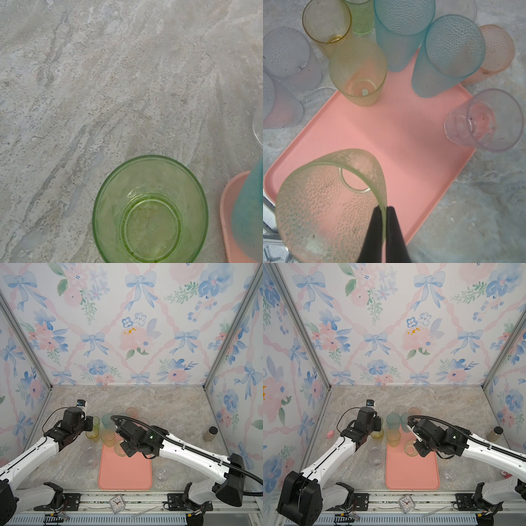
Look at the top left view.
> What's the range from the camera to the spot at (217,262)? No need to be exact.
It's 10 inches away.
> Can you tell if the spot at (17,3) is more than 20 inches away from the camera? (Y/N)
N
> How far away does the spot at (217,210) sit from the point where this was shot? No need to be exact.
Roughly 10 inches.
> Find the distance between the spot at (181,208) and the camera. No need to be exact.
About 10 inches from the camera.
